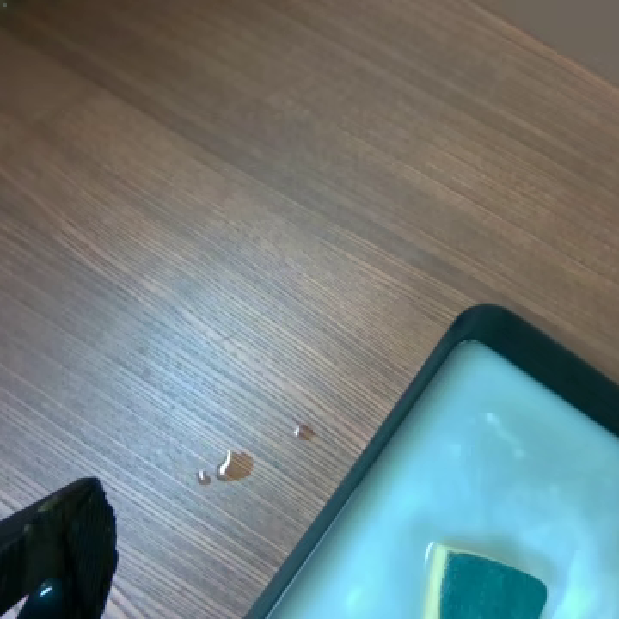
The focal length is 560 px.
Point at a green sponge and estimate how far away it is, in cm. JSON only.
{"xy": [478, 590], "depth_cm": 26.9}
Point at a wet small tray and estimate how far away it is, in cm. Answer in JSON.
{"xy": [520, 465], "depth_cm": 32.5}
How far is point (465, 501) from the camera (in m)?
0.312
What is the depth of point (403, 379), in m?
0.340
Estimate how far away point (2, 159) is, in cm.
36.1
